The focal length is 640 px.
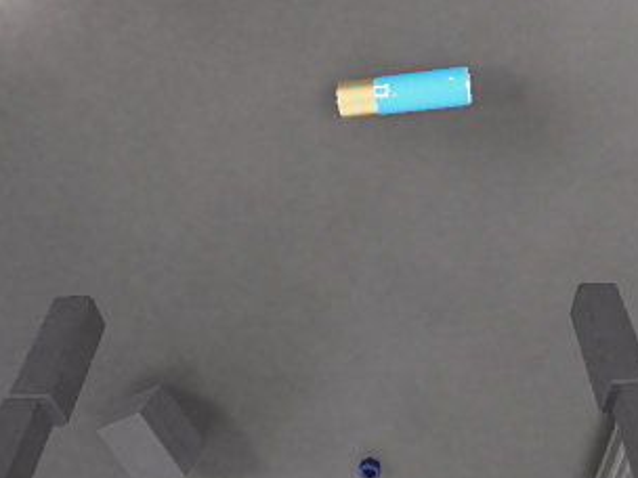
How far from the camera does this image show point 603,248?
25.2 cm

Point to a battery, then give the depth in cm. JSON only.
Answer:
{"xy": [403, 93], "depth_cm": 23.5}

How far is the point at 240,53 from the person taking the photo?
0.26 m

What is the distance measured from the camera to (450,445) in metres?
0.31

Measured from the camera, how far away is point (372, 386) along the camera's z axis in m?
0.31

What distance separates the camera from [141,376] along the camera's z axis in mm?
342
